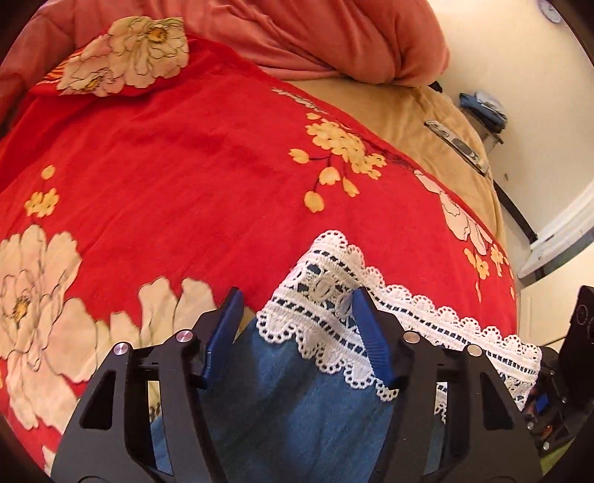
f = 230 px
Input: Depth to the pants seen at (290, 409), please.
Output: 8 centimeters
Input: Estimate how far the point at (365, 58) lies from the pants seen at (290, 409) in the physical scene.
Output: 42 centimeters
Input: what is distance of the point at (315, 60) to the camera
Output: 28 centimeters
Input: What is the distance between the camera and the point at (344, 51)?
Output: 26 centimeters
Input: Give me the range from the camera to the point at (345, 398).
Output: 9 centimeters
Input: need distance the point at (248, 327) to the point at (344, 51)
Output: 37 centimeters
